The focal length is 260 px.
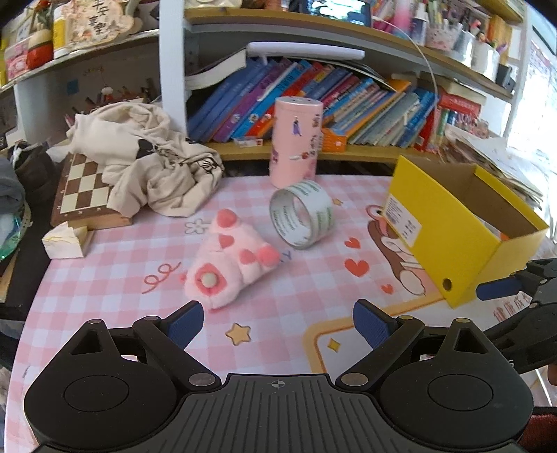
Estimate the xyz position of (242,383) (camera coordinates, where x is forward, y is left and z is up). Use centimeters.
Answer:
(5.9, 1.0, -3.6)

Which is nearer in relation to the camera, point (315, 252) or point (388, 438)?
point (388, 438)

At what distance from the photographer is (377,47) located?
0.462 metres

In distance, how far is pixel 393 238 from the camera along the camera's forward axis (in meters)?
0.389

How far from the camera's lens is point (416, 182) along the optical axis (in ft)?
1.099

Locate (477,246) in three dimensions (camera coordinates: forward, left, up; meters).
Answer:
(0.239, -0.231, -0.006)

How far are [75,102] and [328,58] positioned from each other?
712 millimetres

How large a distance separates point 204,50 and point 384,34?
0.450 m

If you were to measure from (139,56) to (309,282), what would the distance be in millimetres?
717

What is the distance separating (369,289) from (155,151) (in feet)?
1.218

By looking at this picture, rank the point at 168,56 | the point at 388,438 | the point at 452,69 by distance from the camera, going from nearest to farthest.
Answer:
the point at 388,438
the point at 168,56
the point at 452,69

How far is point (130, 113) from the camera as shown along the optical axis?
0.365 m

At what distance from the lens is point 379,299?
29.6 centimetres

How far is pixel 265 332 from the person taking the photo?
10.06 inches

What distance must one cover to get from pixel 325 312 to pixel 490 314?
257mm

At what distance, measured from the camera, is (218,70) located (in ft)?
1.298

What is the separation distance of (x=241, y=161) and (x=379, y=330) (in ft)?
1.679

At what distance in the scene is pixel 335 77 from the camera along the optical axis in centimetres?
48.4

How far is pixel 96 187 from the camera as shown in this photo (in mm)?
332

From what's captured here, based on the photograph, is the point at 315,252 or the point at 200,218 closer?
the point at 315,252

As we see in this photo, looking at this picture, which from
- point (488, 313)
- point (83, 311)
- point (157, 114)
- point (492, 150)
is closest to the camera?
point (83, 311)

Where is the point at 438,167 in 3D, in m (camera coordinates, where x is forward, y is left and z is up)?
(0.391, -0.283, 0.131)
